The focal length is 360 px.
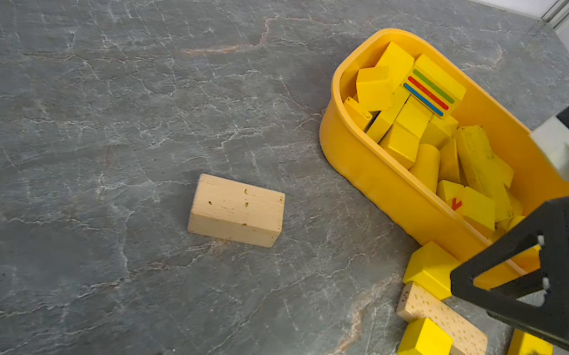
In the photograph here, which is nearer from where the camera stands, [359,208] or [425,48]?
[359,208]

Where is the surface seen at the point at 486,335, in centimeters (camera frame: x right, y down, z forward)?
(17.3, 12.6, 29.0)

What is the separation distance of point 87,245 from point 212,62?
0.592 ft

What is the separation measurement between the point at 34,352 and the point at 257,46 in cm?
28.6

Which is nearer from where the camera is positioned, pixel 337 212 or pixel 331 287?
pixel 331 287

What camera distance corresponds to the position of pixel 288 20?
40.7 cm

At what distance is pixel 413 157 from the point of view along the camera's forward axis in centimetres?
31.6

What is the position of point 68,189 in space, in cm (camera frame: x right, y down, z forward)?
(-13.7, 0.7, 25.8)

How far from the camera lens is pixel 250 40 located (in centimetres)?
37.4

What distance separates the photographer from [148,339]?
22.9cm

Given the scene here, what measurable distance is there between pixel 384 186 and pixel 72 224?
219 millimetres

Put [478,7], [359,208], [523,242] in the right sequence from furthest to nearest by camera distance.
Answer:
[478,7] > [359,208] > [523,242]

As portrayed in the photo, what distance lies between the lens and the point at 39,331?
0.22 m

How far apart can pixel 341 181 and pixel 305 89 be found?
0.10 metres

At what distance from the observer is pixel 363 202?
31.9 centimetres

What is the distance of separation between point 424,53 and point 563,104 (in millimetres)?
357

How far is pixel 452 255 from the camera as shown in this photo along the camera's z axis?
283 millimetres

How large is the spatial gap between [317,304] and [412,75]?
221 mm

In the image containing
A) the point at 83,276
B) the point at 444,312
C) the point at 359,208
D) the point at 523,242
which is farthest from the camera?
the point at 359,208

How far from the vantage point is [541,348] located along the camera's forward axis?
27.8 cm

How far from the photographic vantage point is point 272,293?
26.0 cm

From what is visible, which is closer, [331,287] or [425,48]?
[331,287]

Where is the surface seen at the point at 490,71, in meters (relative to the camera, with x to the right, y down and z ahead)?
(0.307, -0.147, 0.500)
